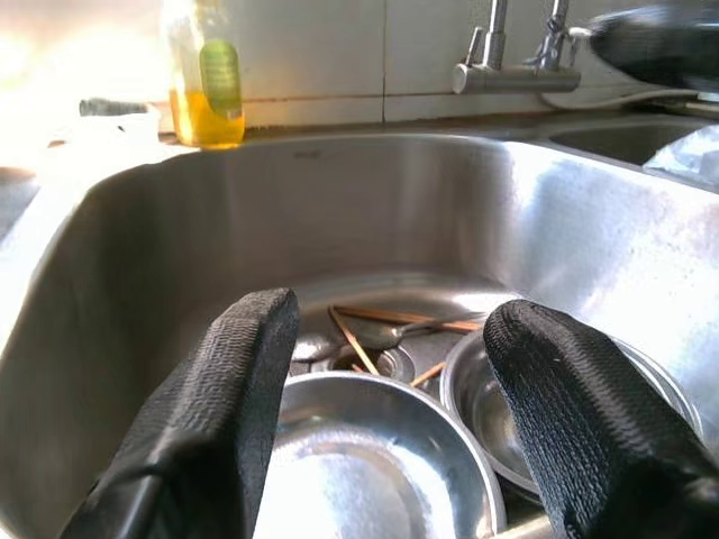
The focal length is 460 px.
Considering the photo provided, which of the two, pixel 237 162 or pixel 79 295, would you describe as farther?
pixel 237 162

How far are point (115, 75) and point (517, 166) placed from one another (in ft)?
1.399

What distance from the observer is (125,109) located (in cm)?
45.3

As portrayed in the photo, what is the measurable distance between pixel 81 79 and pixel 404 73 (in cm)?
35.7

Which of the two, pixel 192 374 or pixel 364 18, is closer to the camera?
pixel 192 374

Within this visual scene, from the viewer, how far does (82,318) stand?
0.246 metres

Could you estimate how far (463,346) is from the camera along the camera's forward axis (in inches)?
13.78

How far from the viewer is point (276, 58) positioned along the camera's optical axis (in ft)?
1.652

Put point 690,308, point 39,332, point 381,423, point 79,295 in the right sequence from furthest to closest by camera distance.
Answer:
point 690,308 → point 381,423 → point 79,295 → point 39,332

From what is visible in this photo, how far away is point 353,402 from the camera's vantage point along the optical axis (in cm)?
31.9

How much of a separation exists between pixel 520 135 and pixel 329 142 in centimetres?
22.9

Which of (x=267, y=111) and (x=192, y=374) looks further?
(x=267, y=111)

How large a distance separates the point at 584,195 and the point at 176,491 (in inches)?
18.19

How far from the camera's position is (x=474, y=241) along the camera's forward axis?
1.806 ft

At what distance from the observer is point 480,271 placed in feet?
1.837

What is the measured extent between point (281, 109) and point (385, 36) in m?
0.153

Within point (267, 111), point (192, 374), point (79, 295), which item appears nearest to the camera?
point (192, 374)

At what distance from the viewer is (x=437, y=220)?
1.834 ft

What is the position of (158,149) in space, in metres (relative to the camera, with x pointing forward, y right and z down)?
(0.431, -0.197, -0.112)

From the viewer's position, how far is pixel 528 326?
0.286 ft

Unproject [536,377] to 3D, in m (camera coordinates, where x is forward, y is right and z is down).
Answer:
(0.080, 0.030, 0.019)

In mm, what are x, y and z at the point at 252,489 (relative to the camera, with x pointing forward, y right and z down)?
(67, -17, 33)

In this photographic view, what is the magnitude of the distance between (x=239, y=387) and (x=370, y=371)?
412mm
